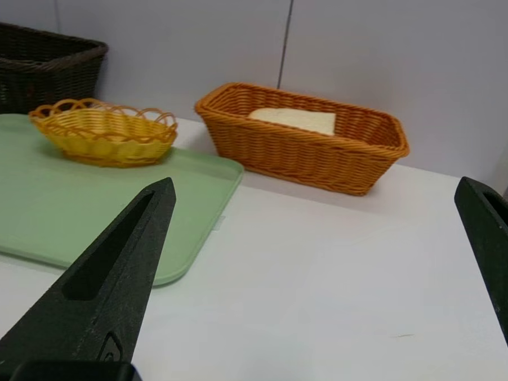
the orange-tan wicker basket at column 340, row 162 depth from viewpoint (cm) = 48.0
the orange-tan wicker basket at column 340, row 162 long side (cm) = 25.3
farther object (the bread | the small round yellow basket at column 105, row 134) = bread
